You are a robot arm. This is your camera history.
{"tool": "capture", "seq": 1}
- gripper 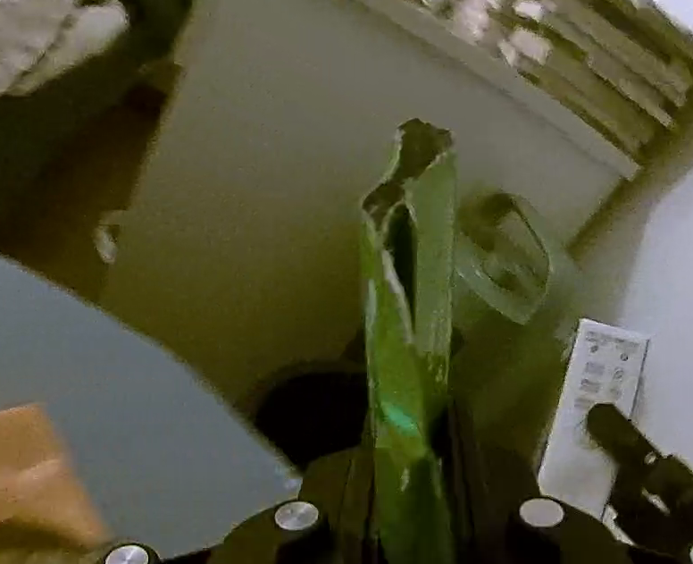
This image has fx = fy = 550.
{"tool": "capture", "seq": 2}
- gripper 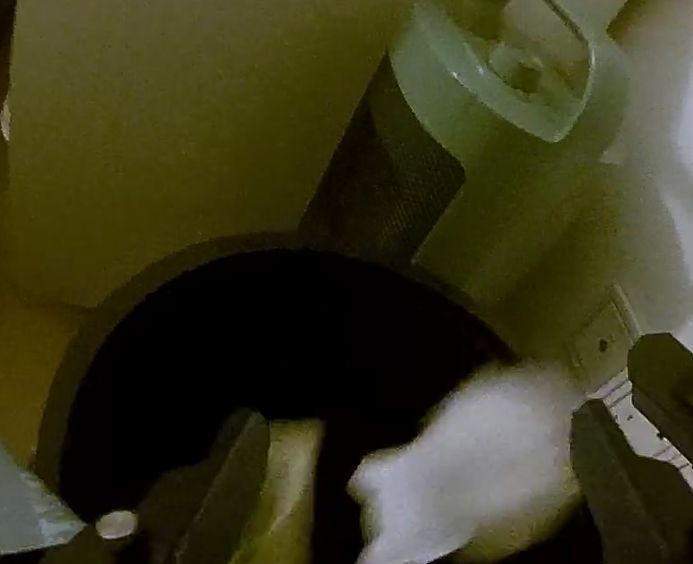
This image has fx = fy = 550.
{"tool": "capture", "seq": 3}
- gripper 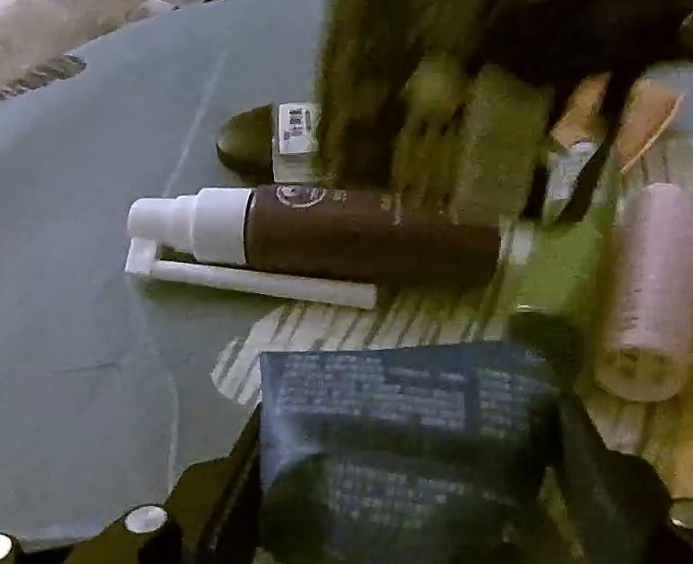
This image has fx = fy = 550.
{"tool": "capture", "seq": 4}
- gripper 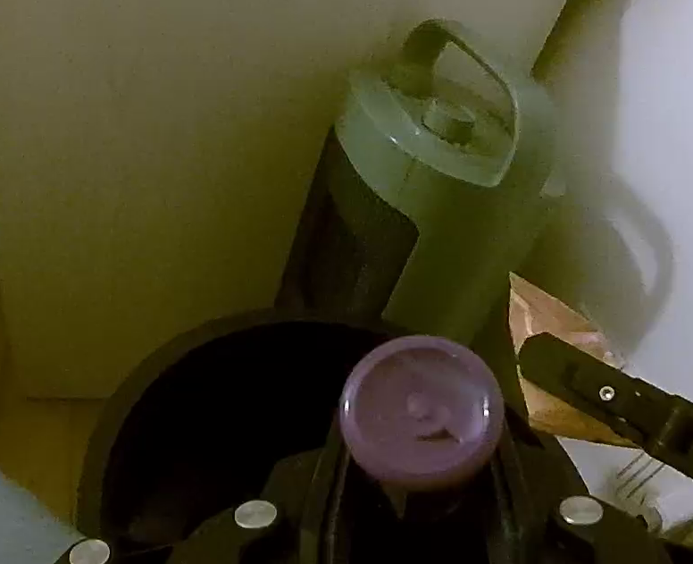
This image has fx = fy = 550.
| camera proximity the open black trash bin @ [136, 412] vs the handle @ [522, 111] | The open black trash bin. |
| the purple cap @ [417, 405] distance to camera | 9.7 cm. |
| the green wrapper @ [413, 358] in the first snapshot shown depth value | 8.4 cm. |
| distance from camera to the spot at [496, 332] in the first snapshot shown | 52.4 cm. |
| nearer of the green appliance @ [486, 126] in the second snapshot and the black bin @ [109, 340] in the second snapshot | The black bin. |
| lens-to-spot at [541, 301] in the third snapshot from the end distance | 57.5 cm. |
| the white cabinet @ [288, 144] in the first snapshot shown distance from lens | 62.0 cm. |
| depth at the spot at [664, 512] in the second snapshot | 7.1 cm. |
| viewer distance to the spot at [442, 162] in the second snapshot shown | 35.2 cm. |
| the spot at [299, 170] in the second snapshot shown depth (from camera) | 57.7 cm. |
